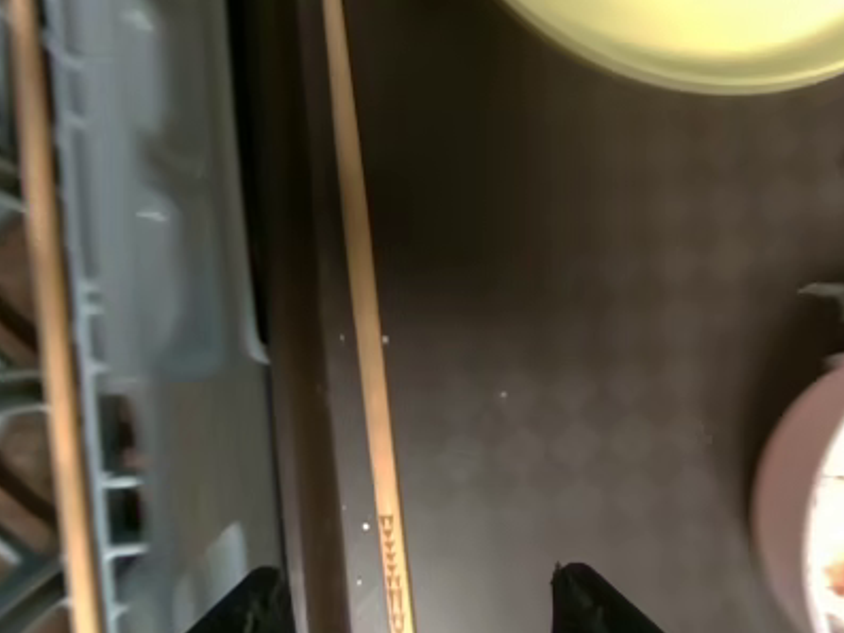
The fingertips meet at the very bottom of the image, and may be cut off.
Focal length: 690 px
Can you see if the brown serving tray seen at (581, 400) is left of the fingertips? Answer yes or no.
No
How far to go forward till I'm level with the brown serving tray seen at (581, 400)?
113 millimetres
